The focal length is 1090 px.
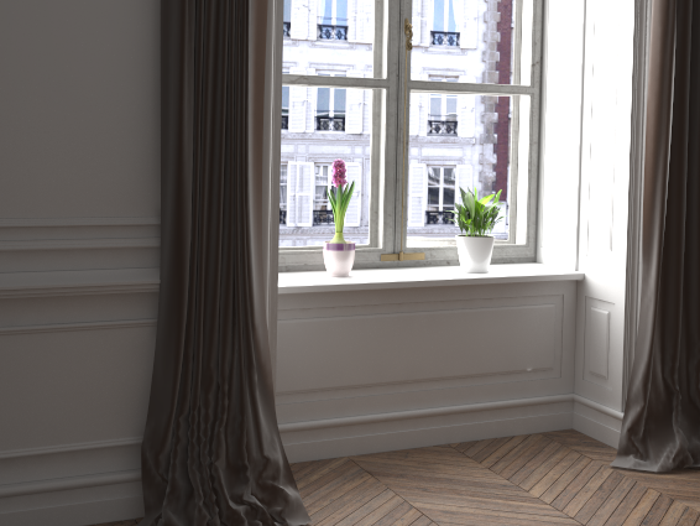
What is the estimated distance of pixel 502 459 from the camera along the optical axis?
4.36m

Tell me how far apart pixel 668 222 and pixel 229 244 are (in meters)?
1.80

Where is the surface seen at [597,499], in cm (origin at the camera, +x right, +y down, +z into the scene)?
(88, 84, 390)

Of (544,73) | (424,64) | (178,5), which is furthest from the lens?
(424,64)

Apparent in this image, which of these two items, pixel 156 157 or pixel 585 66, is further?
pixel 585 66

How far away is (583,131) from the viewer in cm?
465

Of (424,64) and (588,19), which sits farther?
(424,64)

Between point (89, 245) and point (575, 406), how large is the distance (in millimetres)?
2270

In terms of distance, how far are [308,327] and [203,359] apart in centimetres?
70

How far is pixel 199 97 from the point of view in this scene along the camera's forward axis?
3583 mm

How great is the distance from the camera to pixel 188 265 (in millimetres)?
3611

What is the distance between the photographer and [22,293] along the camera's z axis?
352 cm

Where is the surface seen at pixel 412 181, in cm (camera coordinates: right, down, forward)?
(45, -58, 777)

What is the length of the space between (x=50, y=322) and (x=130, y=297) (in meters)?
0.26

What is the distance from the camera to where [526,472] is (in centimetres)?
420

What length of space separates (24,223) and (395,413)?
1687 mm

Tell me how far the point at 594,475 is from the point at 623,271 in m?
0.83

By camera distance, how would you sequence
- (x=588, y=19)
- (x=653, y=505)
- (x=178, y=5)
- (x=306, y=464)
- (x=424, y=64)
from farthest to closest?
(x=424, y=64)
(x=588, y=19)
(x=306, y=464)
(x=653, y=505)
(x=178, y=5)

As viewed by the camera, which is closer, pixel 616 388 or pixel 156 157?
pixel 156 157

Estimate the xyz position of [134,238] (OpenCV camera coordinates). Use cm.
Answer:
(-70, -8, 365)

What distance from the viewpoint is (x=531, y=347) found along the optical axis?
4688 millimetres

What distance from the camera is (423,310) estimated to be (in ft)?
14.7

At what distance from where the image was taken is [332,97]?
7.57 m
